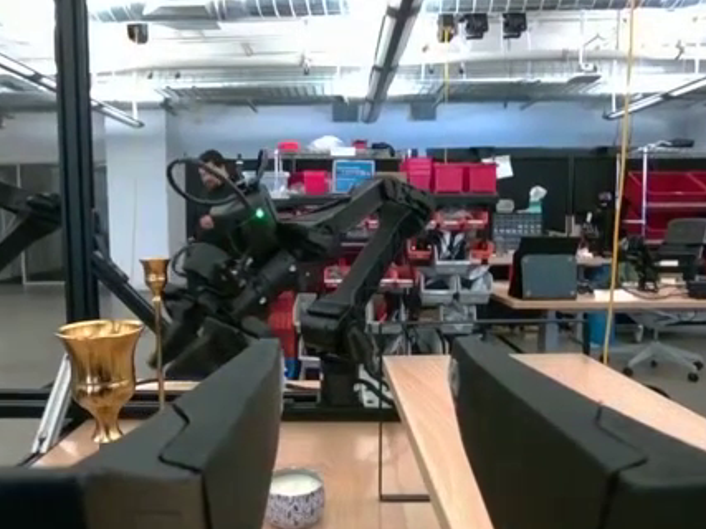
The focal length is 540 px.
In 3D, how far are the fingertips from the gold cup at 100,341?
A: 26.0 cm
B: 12.8 cm
C: 3.1 cm
D: 6.2 cm
B
How far do I shift left or right to line up with the pale round dish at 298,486?
A: right by 2.5 cm
B: left by 2.5 cm
B
Estimate how much forward motion is left before the fingertips draw level with the pale round dish.
A: 18.8 cm
B: 12.0 cm
C: 29.5 cm
C
